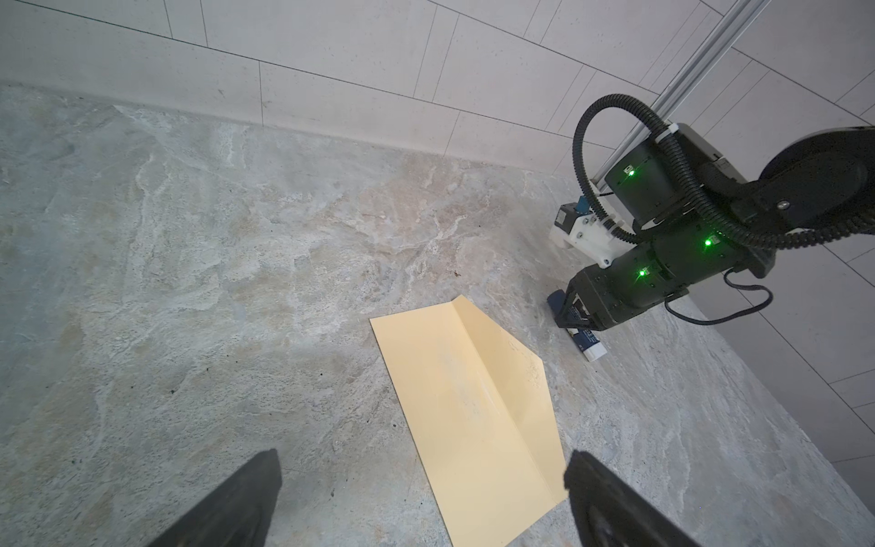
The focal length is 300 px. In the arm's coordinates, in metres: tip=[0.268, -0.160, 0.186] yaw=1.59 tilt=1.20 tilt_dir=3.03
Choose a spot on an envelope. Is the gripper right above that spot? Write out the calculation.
Envelope: at (469, 380)
Spot straight below the gripper: (340, 530)
Gap right in the image ≈ 0.116 m
Gap up in the image ≈ 0.124 m
Image right, in the arm's axes = (cos(yaw), sin(yaw)) = (cos(1.59), sin(1.59)) = (-0.019, 1.000)
Image up, in the arm's axes = (-sin(yaw), cos(yaw)) = (-1.000, -0.019)
Move = gap right × image right + gap up × image up = 0.116 × (-0.019, 1.000) + 0.124 × (-1.000, -0.019) = (-0.126, 0.114) m
New position = tip + move = (0.268, -0.160) + (-0.126, 0.114) = (0.142, -0.046) m
Length of the move = √((-0.126)² + 0.114²) = 0.170 m
Lined up (within 0.02 m)? 0.170 ≥ 0.02, so no
